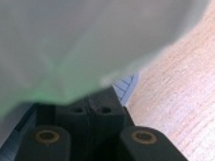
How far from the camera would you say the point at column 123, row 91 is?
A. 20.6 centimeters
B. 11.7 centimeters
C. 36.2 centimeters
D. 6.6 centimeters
B
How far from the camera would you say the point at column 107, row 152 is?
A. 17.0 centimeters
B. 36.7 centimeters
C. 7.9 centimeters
C
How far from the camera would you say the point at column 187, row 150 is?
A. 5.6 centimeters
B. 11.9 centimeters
B
